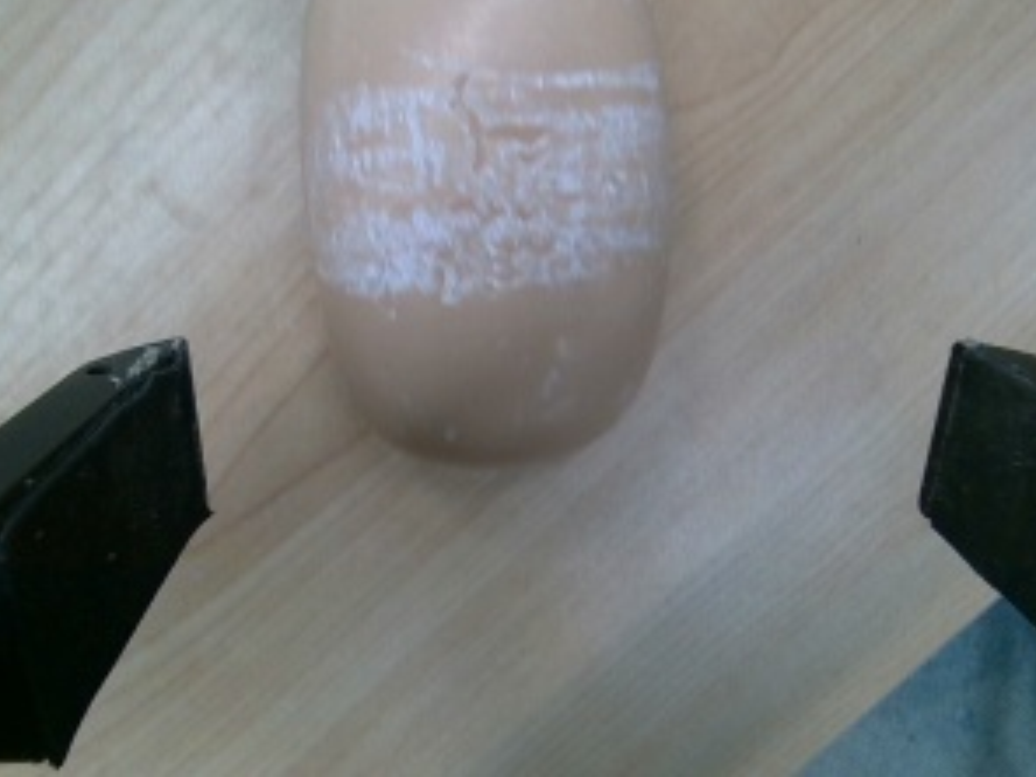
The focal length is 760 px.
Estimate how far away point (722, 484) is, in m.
0.150
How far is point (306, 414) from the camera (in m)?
0.142
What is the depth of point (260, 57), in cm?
13.0
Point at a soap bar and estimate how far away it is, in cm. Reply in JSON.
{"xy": [495, 201], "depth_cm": 10.8}
